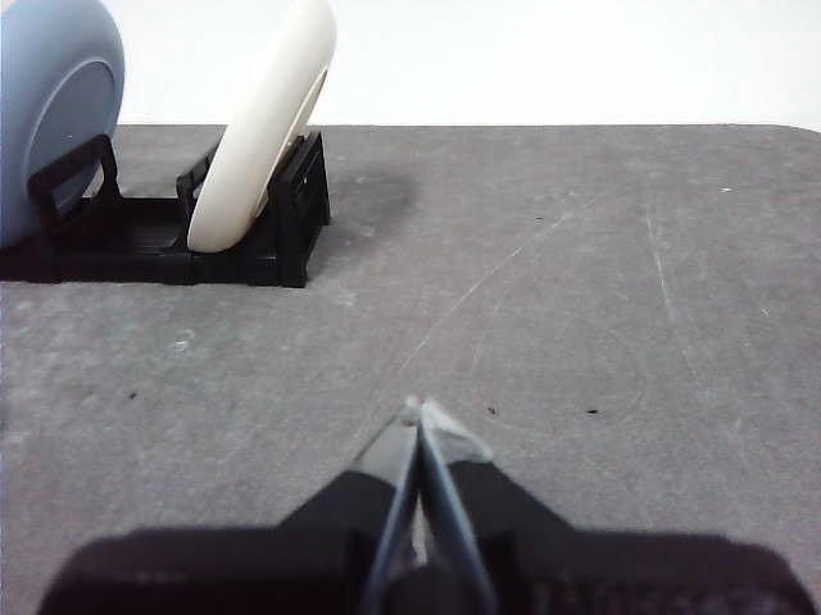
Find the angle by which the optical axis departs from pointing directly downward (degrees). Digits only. 56
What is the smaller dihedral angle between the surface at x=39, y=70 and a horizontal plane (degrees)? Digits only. 78
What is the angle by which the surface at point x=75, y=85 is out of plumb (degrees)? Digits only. 31
